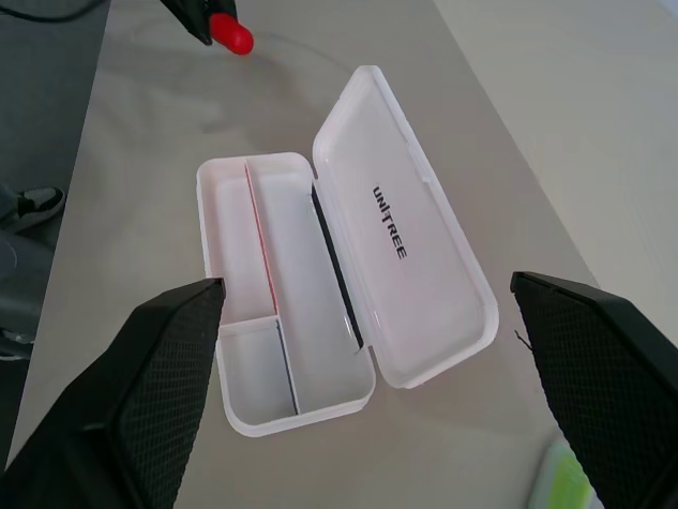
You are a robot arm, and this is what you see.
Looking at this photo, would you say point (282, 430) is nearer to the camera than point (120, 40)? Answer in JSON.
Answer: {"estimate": true}
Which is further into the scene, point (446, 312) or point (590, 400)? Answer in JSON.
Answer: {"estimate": "point (446, 312)"}
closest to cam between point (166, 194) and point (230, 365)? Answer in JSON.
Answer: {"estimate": "point (230, 365)"}
